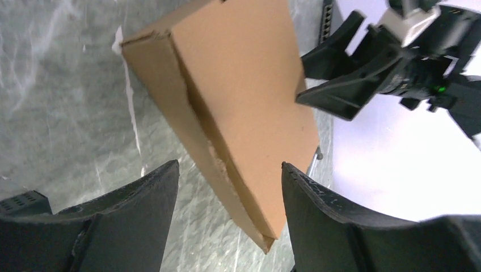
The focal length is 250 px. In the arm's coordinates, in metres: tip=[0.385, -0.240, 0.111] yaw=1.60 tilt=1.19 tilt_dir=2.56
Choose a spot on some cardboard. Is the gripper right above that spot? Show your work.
Cardboard: at (212, 59)
Where the gripper would land: (136, 155)
Error right in the picture ≈ 0.020 m
Error up in the picture ≈ 0.074 m
Picture right, in the arm's axes = (cos(yaw), sin(yaw)) = (cos(1.60), sin(1.60)) = (-0.029, 1.000)
Picture up, in the arm's axes = (-sin(yaw), cos(yaw)) = (-1.000, -0.029)
Move = error right * picture right + error up * picture up = 0.020 * (-0.029, 1.000) + 0.074 * (-1.000, -0.029) = (-0.075, 0.018) m
Goal = tip + move = (0.385, -0.240) + (-0.075, 0.018) = (0.310, -0.222) m
Length of the move = sqrt((-0.075)^2 + 0.018^2) = 0.077 m
Lined up (within 0.02 m)? 0.077 >= 0.02, so no
